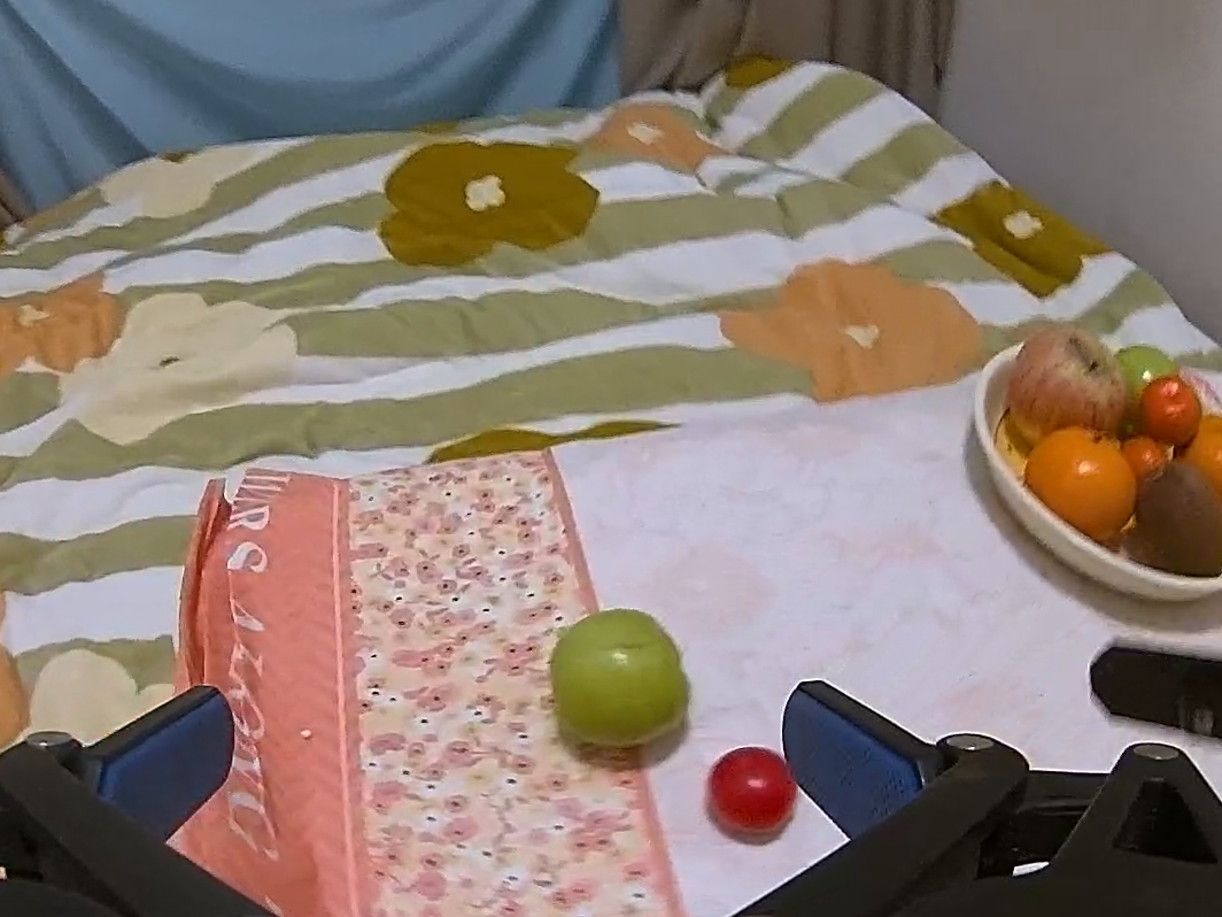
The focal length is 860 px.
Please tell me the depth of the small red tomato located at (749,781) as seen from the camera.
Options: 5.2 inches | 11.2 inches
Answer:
11.2 inches
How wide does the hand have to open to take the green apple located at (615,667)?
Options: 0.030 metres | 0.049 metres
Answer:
0.049 metres
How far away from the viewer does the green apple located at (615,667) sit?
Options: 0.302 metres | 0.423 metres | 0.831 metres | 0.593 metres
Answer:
0.302 metres
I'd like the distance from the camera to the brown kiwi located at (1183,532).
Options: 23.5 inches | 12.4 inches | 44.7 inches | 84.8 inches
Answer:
12.4 inches
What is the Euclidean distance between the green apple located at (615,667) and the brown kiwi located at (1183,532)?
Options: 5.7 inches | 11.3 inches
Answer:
11.3 inches
